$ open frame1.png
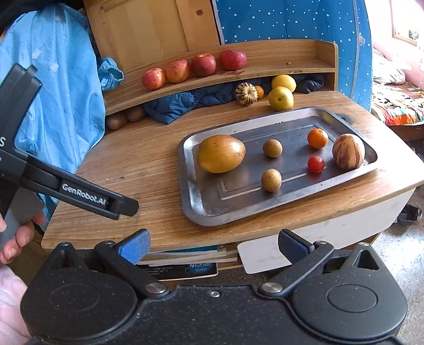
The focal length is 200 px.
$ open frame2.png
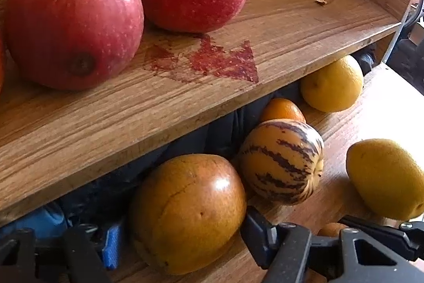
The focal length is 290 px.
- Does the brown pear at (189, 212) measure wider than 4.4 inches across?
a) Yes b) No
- b
